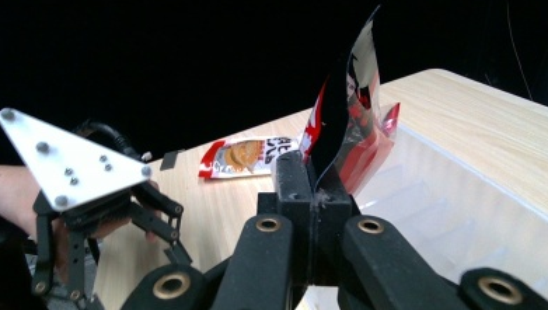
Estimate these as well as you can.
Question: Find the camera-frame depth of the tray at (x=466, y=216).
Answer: It's 231 millimeters away.

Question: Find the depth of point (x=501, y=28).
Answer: It's 1133 millimeters away.

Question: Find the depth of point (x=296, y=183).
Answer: It's 87 millimeters away.

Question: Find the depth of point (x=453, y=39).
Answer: It's 1147 millimeters away.

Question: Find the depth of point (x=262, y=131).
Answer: It's 508 millimeters away.

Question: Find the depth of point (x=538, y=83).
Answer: It's 1155 millimeters away.

